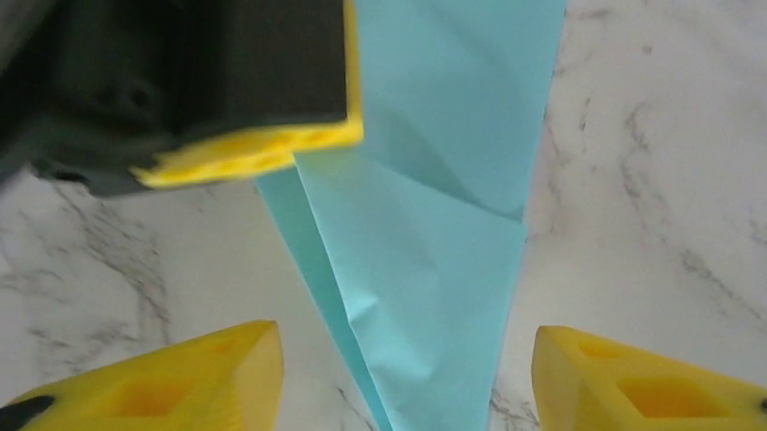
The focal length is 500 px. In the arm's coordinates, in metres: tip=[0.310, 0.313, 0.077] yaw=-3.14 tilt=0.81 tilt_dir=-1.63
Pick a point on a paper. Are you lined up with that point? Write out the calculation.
Paper: pixel (401, 228)
Spot straight below the gripper: (397, 352)
Error right in the image ≈ 0.001 m
Error up in the image ≈ 0.037 m
Image right, in the arm's axes = (cos(yaw), sin(yaw)) = (cos(-3.14), sin(-3.14)) = (-1.000, -0.002)
Image up, in the arm's axes = (-sin(yaw), cos(yaw)) = (0.002, -1.000)
Move = error right · image right + error up · image up = 0.001 · (-1.000, -0.002) + 0.037 · (0.002, -1.000) = (-0.001, -0.037) m
Target = tip + move = (0.310, 0.313) + (-0.001, -0.037) = (0.309, 0.276) m
Distance to move = √((-0.001)² + (-0.037)²) = 0.037 m
Lined up (within 0.02 m)? 0.037 ≥ 0.02, so no
